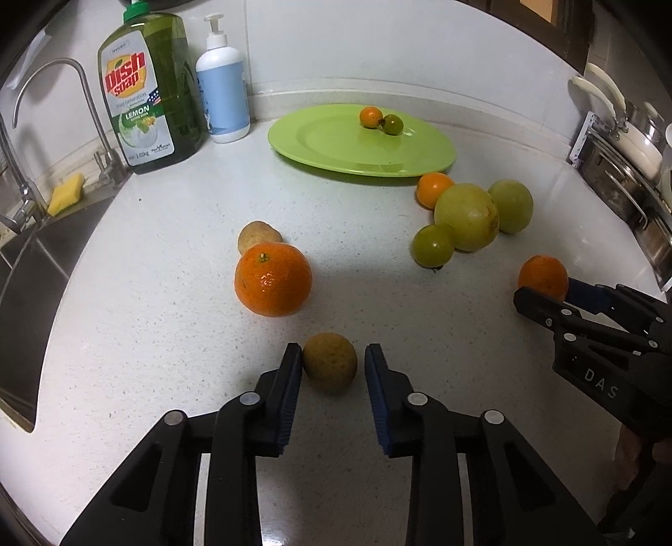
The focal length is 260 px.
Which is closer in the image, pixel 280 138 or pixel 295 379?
pixel 295 379

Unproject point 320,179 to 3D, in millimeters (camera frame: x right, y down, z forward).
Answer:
(-11, -98, 227)

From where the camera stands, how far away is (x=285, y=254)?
0.425 feet

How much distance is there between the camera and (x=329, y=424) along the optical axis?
11.3 centimetres

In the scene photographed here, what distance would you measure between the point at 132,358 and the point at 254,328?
8.9cm

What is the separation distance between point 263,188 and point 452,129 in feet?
1.13

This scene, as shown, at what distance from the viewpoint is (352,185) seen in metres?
0.22

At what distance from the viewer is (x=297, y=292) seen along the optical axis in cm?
13.1

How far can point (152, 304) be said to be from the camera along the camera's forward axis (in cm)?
14.7

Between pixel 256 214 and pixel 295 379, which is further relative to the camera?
pixel 256 214

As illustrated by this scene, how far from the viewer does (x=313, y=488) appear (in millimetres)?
94

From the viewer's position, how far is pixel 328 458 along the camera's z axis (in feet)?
0.34

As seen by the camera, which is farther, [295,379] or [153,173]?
[153,173]

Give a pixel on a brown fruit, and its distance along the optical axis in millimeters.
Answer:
(330,362), 109 millimeters

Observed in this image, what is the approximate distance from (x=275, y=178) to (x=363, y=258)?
12.7 cm

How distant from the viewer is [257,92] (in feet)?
0.99

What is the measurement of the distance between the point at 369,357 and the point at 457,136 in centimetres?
39.6

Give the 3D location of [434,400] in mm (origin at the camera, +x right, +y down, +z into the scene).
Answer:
(33, 38, 74)
